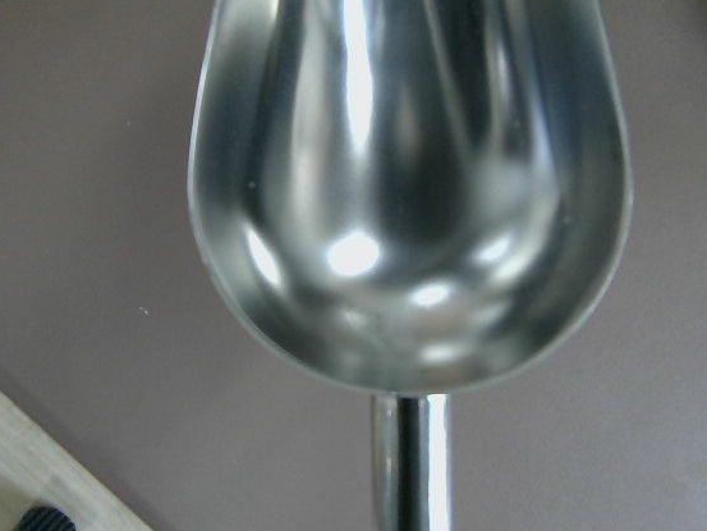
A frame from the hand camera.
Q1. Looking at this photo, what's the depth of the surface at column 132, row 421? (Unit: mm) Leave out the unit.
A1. 324

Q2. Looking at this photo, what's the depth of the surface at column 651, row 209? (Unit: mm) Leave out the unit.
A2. 296

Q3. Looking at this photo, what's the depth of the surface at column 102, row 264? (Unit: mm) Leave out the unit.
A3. 312

